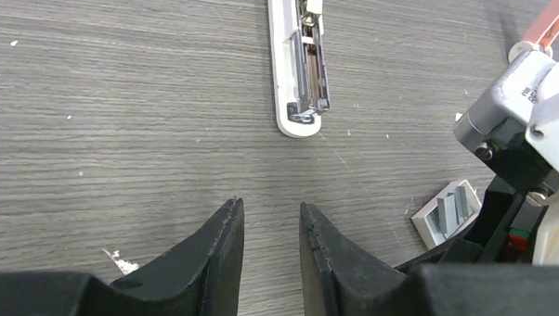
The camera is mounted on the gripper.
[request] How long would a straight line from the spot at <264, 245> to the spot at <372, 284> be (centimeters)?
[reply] ~16.4 centimeters
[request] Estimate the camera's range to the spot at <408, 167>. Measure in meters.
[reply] 0.298 meters.
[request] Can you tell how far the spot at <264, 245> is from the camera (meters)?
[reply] Its depth is about 0.236 meters.
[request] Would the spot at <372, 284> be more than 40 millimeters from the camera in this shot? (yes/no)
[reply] Yes
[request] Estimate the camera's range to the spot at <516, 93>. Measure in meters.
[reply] I'd estimate 0.118 meters.
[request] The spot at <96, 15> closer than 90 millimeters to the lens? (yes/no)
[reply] No
